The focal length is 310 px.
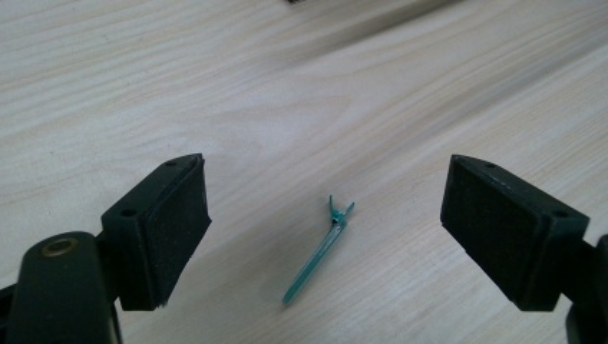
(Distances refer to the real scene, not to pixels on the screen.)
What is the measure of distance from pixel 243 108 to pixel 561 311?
19.4 centimetres

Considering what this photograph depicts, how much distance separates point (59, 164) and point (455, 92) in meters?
0.213

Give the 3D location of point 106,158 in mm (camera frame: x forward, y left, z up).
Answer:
(146, 93, 6)

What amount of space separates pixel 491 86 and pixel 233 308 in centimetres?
19.4

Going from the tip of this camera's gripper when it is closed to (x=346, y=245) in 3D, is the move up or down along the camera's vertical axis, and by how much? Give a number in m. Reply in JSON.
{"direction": "down", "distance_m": 0.030}

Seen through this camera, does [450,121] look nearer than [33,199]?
No

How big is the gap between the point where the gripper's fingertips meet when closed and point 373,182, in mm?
56

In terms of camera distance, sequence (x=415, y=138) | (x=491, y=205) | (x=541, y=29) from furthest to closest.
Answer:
(x=541, y=29)
(x=415, y=138)
(x=491, y=205)

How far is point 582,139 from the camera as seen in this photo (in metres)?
0.189

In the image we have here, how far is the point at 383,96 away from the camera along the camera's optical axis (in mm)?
178

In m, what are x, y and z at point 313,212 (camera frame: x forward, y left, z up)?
(0.153, -0.005, -0.020)

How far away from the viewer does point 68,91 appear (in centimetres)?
15.2

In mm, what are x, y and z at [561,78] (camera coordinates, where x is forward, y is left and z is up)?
(201, -169, 61)

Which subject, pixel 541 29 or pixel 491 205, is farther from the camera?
pixel 541 29

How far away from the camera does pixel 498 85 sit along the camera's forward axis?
19.2 centimetres

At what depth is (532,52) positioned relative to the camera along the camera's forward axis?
204mm

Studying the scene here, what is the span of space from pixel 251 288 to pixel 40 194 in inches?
4.06

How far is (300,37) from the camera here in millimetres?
181

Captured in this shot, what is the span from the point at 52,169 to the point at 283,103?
0.371 feet

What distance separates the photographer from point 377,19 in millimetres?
193

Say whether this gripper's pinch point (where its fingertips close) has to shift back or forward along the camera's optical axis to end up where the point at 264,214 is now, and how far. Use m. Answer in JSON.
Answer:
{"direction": "forward", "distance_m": 0.037}

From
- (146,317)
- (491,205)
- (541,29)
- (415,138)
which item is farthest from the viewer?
(541,29)

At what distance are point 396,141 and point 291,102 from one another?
0.201 ft

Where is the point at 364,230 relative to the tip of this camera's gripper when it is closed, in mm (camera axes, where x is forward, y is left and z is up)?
(42, -20, -23)

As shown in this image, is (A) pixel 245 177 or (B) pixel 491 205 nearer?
(B) pixel 491 205

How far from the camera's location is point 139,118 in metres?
0.154

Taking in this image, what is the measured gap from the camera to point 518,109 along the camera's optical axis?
0.189 m
